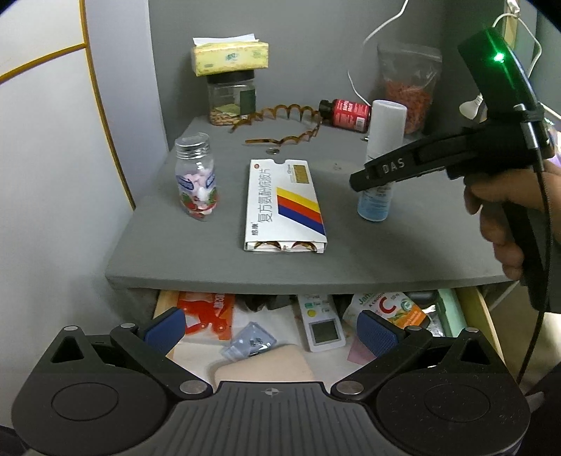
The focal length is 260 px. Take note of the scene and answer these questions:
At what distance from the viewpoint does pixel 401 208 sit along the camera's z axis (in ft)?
0.939

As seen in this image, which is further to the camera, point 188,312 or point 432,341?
point 188,312

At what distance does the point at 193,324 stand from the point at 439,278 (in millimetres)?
275

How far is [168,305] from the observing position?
281 mm

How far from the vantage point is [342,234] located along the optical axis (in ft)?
0.814

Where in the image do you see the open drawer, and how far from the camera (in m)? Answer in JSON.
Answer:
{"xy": [473, 312], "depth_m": 0.272}

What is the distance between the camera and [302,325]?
0.313 meters

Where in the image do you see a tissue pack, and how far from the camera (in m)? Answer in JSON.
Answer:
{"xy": [229, 58], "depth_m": 0.329}

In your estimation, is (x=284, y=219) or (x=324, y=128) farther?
(x=324, y=128)

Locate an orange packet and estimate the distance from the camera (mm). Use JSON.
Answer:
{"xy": [207, 308], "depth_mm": 303}

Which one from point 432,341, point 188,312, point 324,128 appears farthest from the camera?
point 324,128

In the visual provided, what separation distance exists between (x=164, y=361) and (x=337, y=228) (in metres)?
0.217

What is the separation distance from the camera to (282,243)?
0.221 m

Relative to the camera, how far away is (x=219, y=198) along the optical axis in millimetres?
280

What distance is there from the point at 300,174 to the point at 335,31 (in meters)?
0.367

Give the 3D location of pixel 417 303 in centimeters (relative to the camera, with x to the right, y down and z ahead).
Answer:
(18.9, 7.7, 29.6)

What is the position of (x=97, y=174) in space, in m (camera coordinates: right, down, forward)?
(-0.284, -0.114, 0.335)

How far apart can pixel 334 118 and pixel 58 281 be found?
52.0 cm

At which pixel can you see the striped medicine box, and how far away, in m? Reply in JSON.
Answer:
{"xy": [283, 207], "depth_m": 0.250}

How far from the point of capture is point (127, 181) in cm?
42.5

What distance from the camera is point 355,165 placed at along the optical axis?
0.341 metres

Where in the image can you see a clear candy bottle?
(196, 175)

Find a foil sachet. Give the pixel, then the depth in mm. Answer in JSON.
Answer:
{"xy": [251, 342], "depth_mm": 293}
